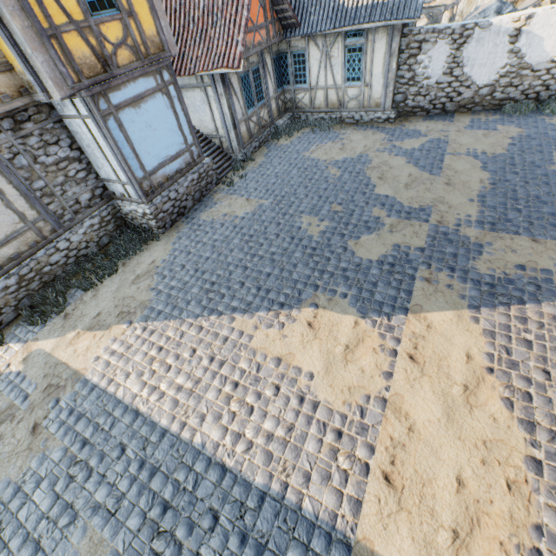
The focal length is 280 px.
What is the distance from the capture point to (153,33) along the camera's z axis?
7.62m

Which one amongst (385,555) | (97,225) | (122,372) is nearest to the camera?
(385,555)

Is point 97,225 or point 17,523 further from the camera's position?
point 97,225

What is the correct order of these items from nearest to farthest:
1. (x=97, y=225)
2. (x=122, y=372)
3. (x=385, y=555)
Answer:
(x=385, y=555), (x=122, y=372), (x=97, y=225)

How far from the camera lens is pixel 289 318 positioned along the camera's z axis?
6.09m

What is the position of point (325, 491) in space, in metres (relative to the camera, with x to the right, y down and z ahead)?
(0.68, 3.05, 3.98)

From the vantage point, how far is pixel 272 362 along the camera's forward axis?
544 centimetres

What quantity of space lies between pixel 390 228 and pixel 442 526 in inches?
242

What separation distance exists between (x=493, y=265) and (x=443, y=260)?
98 centimetres

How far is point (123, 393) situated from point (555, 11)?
56.3 ft

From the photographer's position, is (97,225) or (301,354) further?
(97,225)

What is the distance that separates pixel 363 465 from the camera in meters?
4.11

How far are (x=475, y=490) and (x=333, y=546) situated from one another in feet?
6.71

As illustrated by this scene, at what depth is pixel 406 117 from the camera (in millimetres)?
12430

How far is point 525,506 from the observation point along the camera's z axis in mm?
3564

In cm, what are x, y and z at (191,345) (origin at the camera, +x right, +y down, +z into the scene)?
(-187, 146, 601)

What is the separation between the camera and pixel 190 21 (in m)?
9.54

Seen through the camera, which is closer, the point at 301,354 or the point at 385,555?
the point at 385,555

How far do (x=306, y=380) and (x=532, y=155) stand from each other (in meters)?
10.3

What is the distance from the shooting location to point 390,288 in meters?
6.21

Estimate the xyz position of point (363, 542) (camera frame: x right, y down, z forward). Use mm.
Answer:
(1098, 3394, 3566)

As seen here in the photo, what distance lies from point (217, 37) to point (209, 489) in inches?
478

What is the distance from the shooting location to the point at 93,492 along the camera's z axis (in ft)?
14.5
